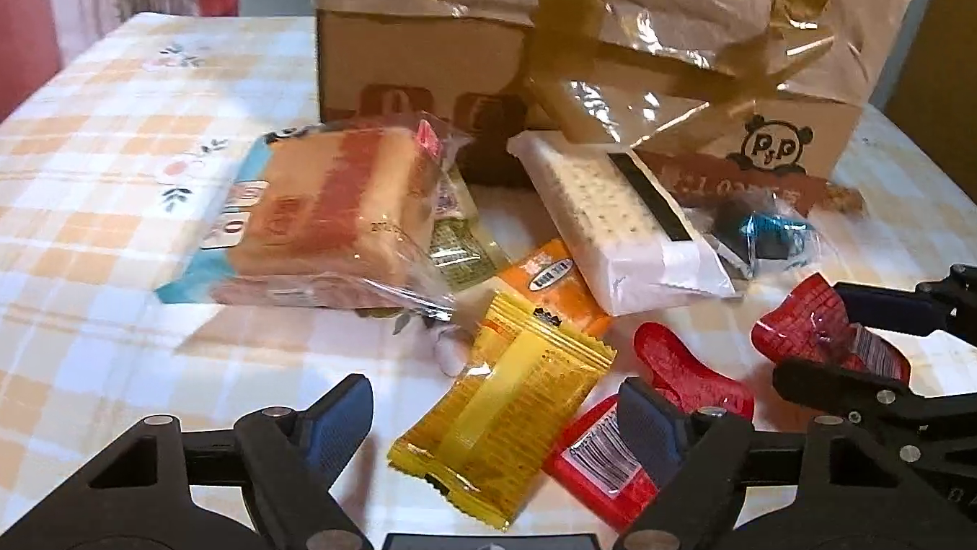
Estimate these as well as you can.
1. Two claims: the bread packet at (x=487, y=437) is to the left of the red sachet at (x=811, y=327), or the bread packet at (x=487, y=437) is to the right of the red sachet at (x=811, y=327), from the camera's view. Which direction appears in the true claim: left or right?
left
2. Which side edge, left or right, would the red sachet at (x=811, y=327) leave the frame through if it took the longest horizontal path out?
left
